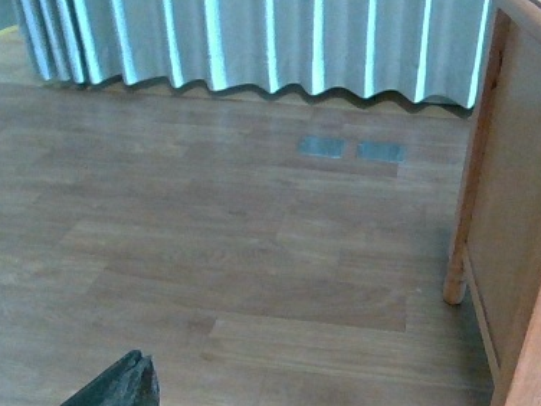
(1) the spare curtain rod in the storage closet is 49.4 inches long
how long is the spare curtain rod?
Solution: The spare curtain rod is 49.4 inches long.
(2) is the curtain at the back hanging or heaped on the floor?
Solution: hanging down
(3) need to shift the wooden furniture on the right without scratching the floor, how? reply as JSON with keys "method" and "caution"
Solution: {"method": "lift it with two people, or put felt pads under the legs before sliding", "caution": "don't drag it on bare legs"}
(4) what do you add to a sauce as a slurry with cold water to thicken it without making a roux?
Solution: cornstarch
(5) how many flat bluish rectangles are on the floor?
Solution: There are two flat bluish rectangles on the floor.
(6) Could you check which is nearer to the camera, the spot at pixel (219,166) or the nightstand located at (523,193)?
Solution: the nightstand located at (523,193)
